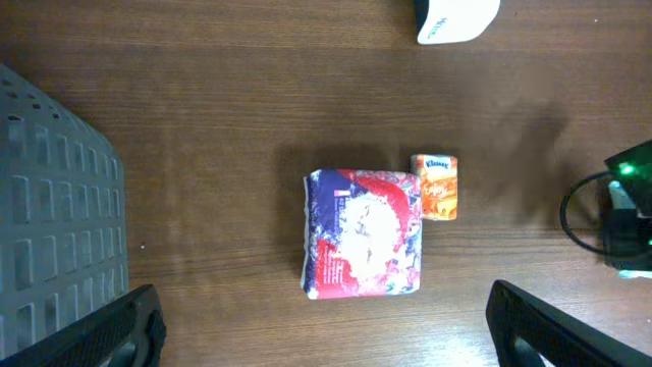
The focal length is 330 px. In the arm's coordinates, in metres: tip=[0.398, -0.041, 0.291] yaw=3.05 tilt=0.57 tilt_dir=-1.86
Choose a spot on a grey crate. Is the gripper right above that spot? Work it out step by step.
Grey crate: at (64, 271)
Spot straight below the gripper: (293, 239)
Gap right in the picture ≈ -0.164 m
Gap up in the picture ≈ -0.015 m
Picture right, in the arm's axes = (cos(yaw), sin(yaw)) = (cos(3.05), sin(3.05)) = (-0.996, 0.091)
Picture up, in the arm's axes = (-sin(yaw), cos(yaw)) = (-0.091, -0.996)
Move = gap right × picture right + gap up × picture up = -0.164 × (-0.996, 0.091) + (-0.015) × (-0.091, -0.996) = (0.165, 0.000) m
New position = tip + move = (0.398, -0.041) + (0.165, 0.000) = (0.563, -0.041) m
Length of the move = √(0.165² + 0.000²) = 0.165 m
Lined up (within 0.02 m)? 0.165 ≥ 0.02, so no
